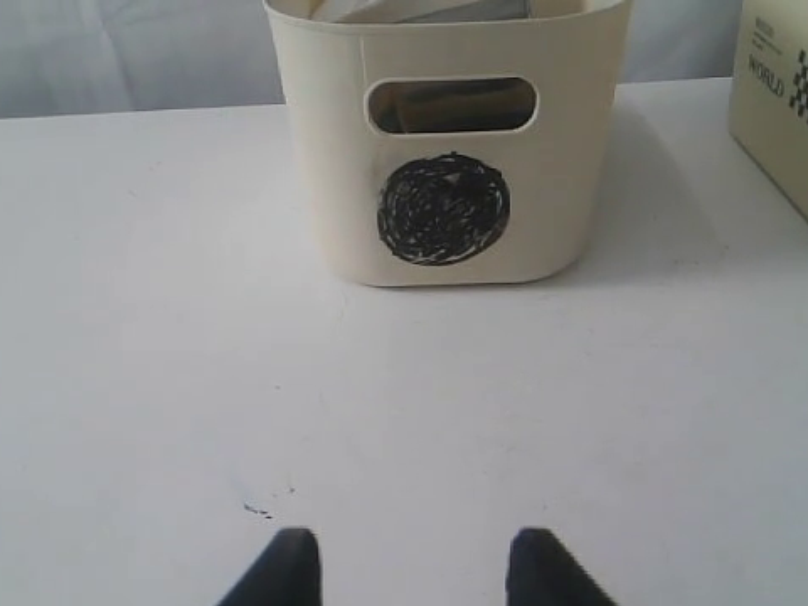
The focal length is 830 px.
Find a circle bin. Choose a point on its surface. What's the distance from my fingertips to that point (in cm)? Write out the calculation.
Where the fingertips would meet: pixel (415, 586), depth ~ 12.0 cm
Circle bin: pixel (448, 138), depth ~ 39.2 cm
Forward = object depth - fingertip depth = 39.2 - 12.0 = 27.2 cm
Right of the fingertips ~ 1.9 cm
Down from the fingertips ~ -13.9 cm
Straight-line distance = sqrt(forward**2 + right**2 + down**2) = sqrt(27.2**2 + 1.9**2 + (-13.9)**2) = 30.6 cm
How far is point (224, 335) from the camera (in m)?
0.43
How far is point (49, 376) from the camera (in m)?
0.41
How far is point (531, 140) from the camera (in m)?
0.39
